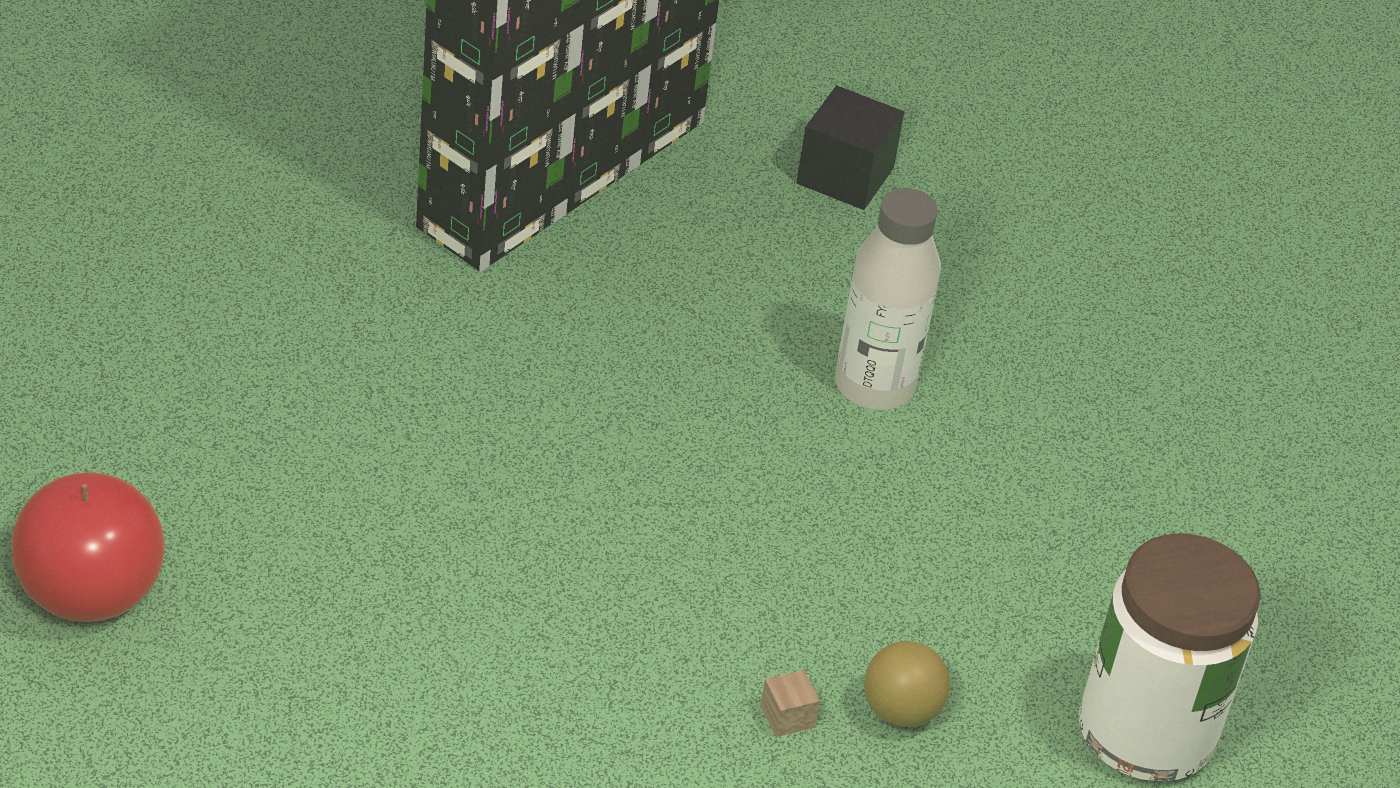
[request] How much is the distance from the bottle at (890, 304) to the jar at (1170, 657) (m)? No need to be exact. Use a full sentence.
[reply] The bottle at (890, 304) and the jar at (1170, 657) are 0.3 m apart.
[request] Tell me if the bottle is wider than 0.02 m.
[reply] yep
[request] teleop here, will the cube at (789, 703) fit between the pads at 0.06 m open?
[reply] yep
